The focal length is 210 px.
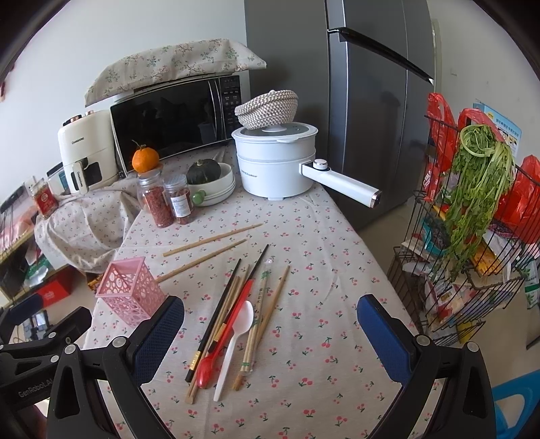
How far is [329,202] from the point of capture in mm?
545

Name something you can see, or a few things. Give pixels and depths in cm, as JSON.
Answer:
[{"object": "white plastic spoon", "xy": [242, 319], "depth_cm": 29.3}]

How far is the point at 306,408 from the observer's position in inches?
7.41

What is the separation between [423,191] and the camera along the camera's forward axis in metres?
0.380

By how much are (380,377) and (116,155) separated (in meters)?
0.948

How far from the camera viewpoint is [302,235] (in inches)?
17.75

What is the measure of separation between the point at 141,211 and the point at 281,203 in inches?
17.90

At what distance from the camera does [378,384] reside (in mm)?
196

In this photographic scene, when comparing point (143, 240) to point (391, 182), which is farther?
point (391, 182)

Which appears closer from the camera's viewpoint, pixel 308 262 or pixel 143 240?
pixel 308 262

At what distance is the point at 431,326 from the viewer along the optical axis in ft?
1.040

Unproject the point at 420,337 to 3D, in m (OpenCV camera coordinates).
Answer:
(0.063, 0.042, 0.065)

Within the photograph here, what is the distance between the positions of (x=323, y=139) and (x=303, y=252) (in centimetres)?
42.4

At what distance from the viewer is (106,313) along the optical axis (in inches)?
11.67

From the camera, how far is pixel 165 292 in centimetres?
34.6

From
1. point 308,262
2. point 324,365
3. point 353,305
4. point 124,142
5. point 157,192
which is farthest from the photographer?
point 124,142

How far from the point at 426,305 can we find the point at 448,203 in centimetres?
21.9

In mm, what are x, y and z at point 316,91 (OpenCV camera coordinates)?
(145, -470, 537)
